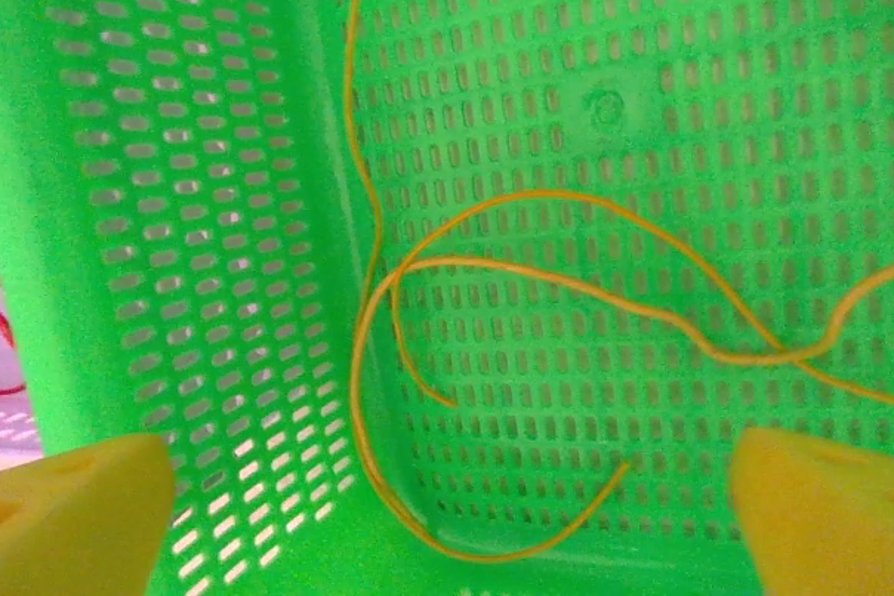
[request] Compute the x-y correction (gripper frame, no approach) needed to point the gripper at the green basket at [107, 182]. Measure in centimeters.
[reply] Left by 8.4 centimeters, up by 2.3 centimeters
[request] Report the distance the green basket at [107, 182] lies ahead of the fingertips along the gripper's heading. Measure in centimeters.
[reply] 6.6 centimeters
